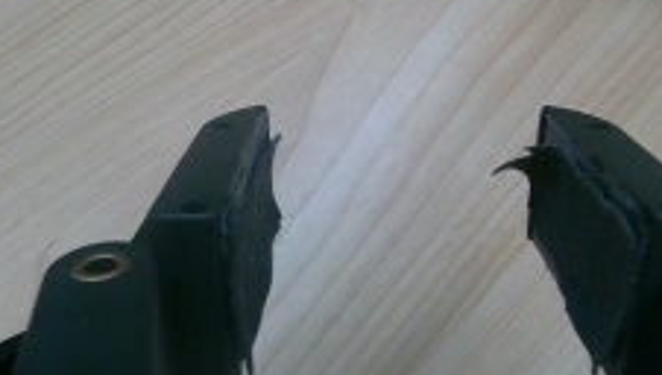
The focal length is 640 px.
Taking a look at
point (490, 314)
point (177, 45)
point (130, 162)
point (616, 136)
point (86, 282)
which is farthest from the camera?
point (177, 45)

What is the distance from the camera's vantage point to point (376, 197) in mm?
166

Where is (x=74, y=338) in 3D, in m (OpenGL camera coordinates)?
(-0.026, -0.015, -0.066)

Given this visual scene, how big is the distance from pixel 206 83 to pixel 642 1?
0.141 meters

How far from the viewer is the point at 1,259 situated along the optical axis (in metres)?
0.162

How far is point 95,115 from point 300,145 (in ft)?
0.196

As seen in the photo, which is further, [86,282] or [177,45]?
[177,45]

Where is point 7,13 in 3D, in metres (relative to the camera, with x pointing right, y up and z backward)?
(-0.103, 0.056, -0.205)

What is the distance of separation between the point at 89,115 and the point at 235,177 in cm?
11.2

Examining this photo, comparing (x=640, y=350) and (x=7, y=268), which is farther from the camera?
(x=7, y=268)

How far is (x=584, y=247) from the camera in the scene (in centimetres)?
9.1

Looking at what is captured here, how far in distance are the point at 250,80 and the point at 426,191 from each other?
6.2cm

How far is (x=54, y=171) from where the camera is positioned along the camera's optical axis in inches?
6.86

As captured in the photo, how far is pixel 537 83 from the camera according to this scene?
0.600ft

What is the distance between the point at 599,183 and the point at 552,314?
0.072 metres

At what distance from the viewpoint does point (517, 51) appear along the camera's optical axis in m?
0.190

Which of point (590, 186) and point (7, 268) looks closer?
point (590, 186)

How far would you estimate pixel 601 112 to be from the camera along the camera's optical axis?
0.579 feet

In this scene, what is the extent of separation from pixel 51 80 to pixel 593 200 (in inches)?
6.34

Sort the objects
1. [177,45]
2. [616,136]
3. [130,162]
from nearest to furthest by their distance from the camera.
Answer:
[616,136] → [130,162] → [177,45]

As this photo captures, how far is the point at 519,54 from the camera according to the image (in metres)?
0.189

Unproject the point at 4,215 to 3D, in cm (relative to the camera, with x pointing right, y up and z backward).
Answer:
(-8.4, -0.7, -16.8)

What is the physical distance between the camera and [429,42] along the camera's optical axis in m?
0.193
